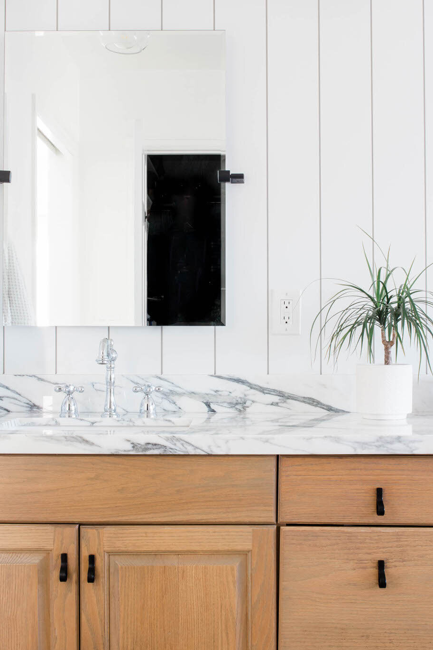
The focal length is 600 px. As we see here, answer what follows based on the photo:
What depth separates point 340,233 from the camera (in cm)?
168

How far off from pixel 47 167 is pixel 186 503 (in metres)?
1.02

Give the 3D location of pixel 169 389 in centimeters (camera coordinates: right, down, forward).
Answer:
(-13, 18, 165)

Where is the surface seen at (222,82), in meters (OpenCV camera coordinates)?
(0.02, -0.68, 1.66)

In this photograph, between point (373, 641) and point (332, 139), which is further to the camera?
point (332, 139)

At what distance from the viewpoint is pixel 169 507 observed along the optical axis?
47.5 inches

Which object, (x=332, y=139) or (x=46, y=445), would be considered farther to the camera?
(x=332, y=139)

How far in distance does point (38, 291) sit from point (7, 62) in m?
0.65

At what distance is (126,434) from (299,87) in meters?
1.10

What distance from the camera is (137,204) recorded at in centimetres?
168

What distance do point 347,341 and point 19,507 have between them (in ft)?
3.17

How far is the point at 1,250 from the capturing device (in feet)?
5.61

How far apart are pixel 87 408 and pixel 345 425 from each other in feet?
2.37

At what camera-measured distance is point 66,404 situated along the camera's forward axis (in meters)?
1.58

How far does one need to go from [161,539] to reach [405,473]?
51 centimetres

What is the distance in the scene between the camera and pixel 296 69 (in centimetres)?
168

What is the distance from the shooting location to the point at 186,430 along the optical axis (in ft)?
4.23

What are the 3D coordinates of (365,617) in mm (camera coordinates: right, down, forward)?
(298, 585, 1194)

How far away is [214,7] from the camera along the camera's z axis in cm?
169

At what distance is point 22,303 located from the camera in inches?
66.3
